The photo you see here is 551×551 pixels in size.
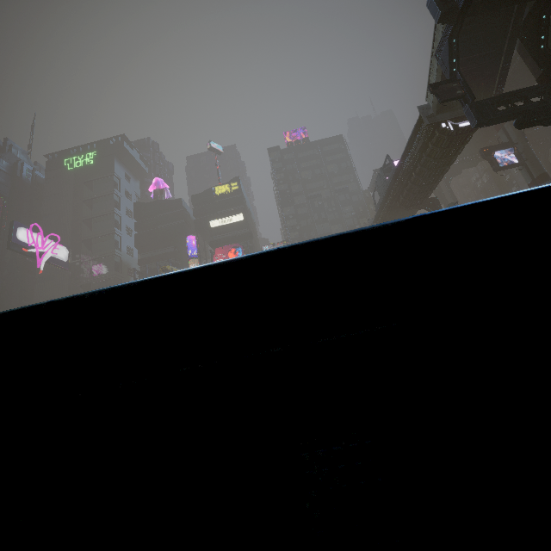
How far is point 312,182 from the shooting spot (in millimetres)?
62812

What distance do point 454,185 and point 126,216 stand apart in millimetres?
88327

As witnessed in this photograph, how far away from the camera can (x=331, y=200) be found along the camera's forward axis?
60.2m

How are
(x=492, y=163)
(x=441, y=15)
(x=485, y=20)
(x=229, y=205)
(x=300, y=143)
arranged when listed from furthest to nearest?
(x=300, y=143) → (x=229, y=205) → (x=492, y=163) → (x=485, y=20) → (x=441, y=15)

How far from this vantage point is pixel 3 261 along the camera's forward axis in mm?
70875

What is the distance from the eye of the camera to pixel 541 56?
17156mm

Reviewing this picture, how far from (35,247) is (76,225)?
43.8 ft

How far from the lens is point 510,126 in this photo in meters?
33.0

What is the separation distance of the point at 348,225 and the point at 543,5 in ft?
133

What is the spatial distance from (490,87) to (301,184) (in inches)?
1720

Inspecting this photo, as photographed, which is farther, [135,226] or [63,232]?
[63,232]

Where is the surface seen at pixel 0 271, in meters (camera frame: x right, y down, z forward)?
(-69.33, -0.98, 69.44)

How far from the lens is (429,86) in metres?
17.1

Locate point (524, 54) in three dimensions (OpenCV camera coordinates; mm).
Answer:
(16920, -14992, 18703)

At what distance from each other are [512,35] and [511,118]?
737 cm

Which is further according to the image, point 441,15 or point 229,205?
point 229,205

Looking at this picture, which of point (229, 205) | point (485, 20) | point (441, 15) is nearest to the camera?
point (441, 15)

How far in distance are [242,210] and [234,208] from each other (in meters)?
2.87

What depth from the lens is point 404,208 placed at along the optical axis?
3189 cm

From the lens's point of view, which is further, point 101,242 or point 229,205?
point 101,242

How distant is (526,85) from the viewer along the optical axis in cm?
3522

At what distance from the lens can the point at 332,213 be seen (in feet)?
195

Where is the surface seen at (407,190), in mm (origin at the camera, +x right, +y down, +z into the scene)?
(13948, -8951, 29078)
